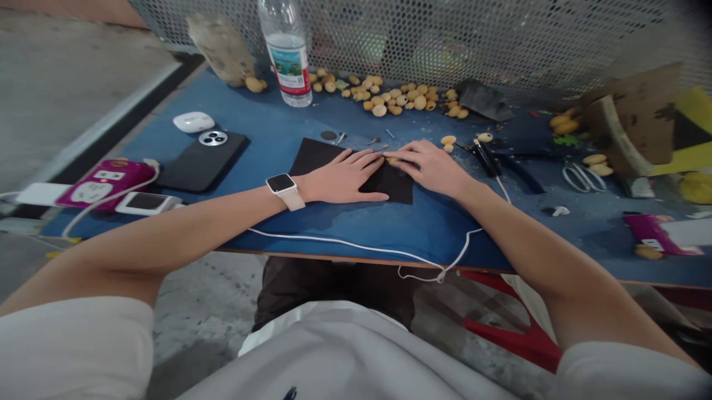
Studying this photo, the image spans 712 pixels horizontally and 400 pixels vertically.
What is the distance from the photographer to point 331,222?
27.4 cm

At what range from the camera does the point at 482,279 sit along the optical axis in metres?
1.085

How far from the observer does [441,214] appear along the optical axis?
1.010ft

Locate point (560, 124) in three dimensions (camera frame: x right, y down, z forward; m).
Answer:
(0.516, -0.256, 0.430)

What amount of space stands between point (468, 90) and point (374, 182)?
1.414ft

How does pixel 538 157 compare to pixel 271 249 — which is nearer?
pixel 271 249

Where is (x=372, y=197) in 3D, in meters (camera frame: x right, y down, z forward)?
(0.033, -0.011, 0.288)

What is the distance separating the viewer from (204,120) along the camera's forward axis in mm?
317

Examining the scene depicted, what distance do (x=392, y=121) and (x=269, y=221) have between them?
1.284ft

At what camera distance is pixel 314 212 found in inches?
10.87

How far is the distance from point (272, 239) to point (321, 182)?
5.30 inches

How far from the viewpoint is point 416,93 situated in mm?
424

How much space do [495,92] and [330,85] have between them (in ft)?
1.415

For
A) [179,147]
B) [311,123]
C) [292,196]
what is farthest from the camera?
[311,123]

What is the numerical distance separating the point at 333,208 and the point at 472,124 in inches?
17.96

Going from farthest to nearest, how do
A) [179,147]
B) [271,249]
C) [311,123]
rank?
[311,123]
[179,147]
[271,249]

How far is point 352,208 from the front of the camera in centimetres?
29.1

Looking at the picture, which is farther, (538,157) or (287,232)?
(538,157)

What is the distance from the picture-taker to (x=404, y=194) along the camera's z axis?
31.5 cm

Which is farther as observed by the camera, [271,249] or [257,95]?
[257,95]

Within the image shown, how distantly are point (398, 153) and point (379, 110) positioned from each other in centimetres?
18.4

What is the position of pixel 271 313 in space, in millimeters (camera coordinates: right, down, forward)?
(-193, 348, 409)

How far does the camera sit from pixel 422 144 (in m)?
0.298
